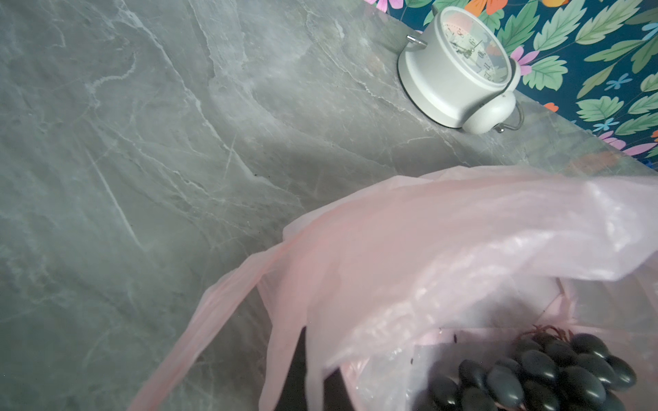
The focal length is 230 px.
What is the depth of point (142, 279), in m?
0.125
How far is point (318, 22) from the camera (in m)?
0.250
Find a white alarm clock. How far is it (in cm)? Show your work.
Pixel: (460, 77)
Edge pixels: (423, 32), (499, 123)
Span in the image = sqrt((499 - 423)^2 + (123 - 32)^2) = 119 px
Actual span ≈ 11.8 cm
Depth = focal length * actual span / span in the image = 230 * 11.8 / 119 = 22.8 cm
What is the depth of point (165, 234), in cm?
13.6
